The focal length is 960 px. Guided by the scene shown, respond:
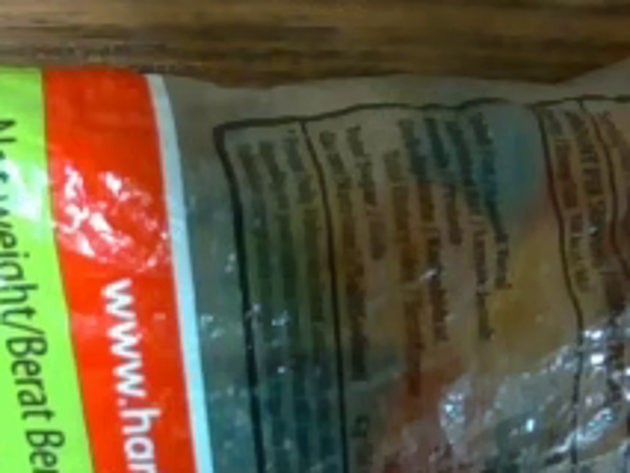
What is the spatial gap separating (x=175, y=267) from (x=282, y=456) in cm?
1.9

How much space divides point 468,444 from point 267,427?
1.8 cm

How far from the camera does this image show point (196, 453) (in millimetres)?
80

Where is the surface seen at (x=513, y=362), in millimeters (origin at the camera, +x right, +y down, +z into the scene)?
(17, 11, 83)

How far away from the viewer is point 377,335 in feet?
0.265

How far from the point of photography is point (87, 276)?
0.247ft

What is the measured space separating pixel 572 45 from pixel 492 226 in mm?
29

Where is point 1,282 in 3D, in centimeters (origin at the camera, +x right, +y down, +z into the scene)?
(-2.5, 0.4, 7.5)

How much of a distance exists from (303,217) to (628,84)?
0.036 metres

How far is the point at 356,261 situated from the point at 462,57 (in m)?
0.029

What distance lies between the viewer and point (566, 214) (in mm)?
84

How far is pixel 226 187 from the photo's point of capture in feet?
0.250

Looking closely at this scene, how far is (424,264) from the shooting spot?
8.1 cm

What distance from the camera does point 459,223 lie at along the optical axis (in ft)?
0.269

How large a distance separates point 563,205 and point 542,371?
0.014 metres

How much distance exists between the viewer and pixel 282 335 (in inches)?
3.11

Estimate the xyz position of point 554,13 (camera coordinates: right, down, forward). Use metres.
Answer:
(0.024, -0.022, 0.101)

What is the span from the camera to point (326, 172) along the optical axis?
7.9 cm
